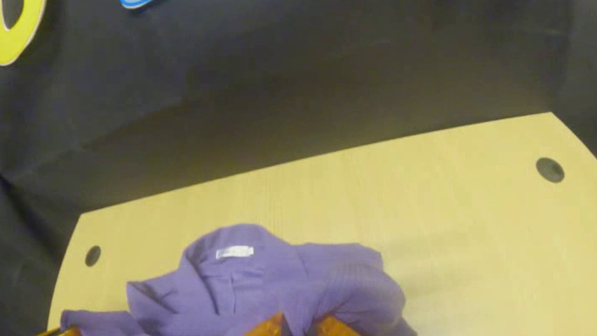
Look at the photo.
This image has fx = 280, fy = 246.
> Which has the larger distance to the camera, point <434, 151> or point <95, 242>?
point <95, 242>
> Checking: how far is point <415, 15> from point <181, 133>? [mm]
400
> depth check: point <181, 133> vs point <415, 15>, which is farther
point <181, 133>
